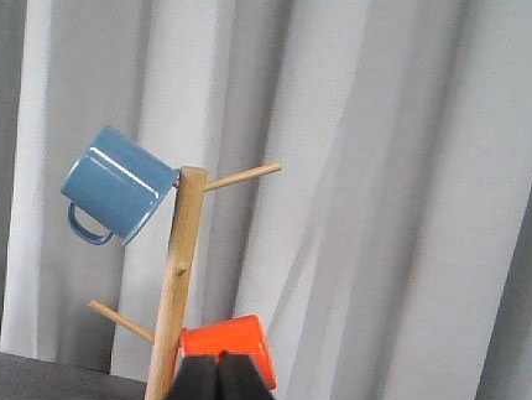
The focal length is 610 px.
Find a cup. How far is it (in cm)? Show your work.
Position in the image: (115, 182)
Edge pixels: (73, 166), (149, 217)
Size in the image = √((149 - 73)² + (217 - 166)²) = 92 px
Real size ≈ 6.7 cm
Distance = focal length × real size / size in the image = 610 × 6.7 / 92 = 44.4 cm
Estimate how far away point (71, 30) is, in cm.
60.4
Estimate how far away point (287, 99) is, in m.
0.600
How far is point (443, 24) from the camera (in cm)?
58.0
